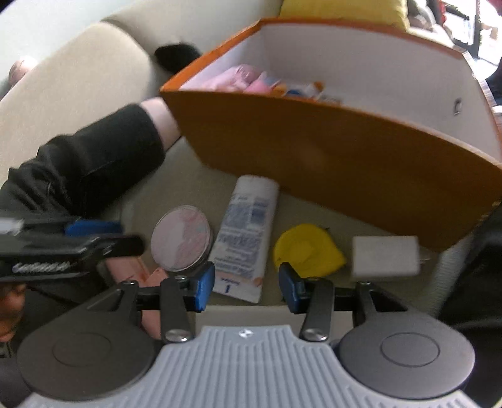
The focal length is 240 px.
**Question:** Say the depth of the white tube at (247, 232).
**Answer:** About 17.6cm

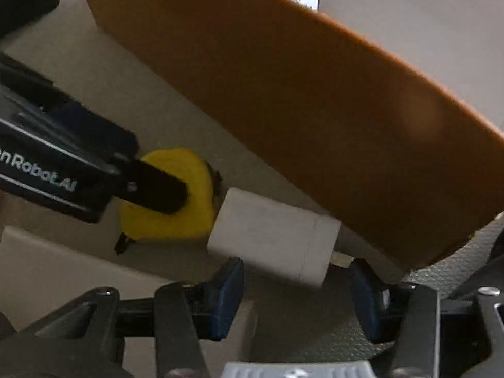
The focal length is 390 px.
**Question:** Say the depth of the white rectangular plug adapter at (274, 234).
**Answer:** About 16.3cm

